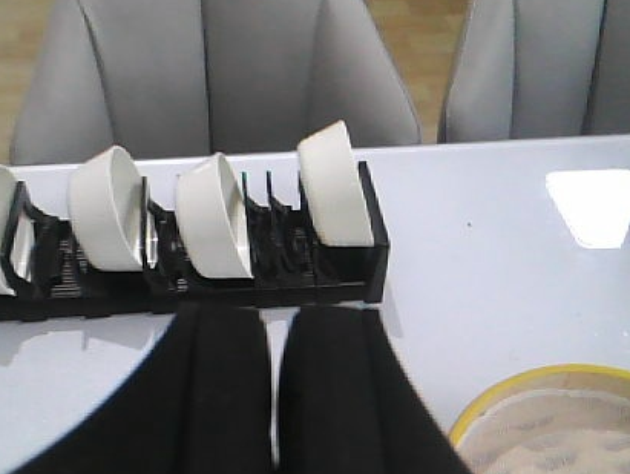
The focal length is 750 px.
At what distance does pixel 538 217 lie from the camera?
0.817m

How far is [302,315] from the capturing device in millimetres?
112

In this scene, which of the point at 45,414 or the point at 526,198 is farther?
the point at 526,198

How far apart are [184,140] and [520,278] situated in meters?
0.465

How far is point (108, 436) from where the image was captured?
8.0 centimetres

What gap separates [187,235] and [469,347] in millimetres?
271

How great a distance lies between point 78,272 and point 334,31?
428 mm

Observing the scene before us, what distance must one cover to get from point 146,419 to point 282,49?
88.0 centimetres

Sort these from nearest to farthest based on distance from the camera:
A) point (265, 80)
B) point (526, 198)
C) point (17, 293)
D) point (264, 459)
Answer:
point (264, 459) < point (17, 293) < point (526, 198) < point (265, 80)

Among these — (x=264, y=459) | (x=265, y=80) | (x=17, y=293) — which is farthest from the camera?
(x=265, y=80)

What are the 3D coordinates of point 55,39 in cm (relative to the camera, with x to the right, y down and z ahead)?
(-30.3, -23.1, 85.8)

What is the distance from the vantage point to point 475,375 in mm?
670

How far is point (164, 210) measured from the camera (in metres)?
0.748

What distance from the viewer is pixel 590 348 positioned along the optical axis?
0.696 metres

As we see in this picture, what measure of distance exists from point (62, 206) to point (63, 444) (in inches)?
29.46

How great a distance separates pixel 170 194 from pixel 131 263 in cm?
15.9

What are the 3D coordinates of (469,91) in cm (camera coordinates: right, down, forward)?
(19.4, -18.3, 94.4)

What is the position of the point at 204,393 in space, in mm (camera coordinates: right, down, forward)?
(-13, 19, 92)

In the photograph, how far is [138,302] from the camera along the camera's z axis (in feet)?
2.259

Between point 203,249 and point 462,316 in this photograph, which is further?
point 462,316

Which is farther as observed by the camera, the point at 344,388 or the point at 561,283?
the point at 561,283

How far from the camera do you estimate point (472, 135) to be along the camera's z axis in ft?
3.127

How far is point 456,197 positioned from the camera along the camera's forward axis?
0.831 metres
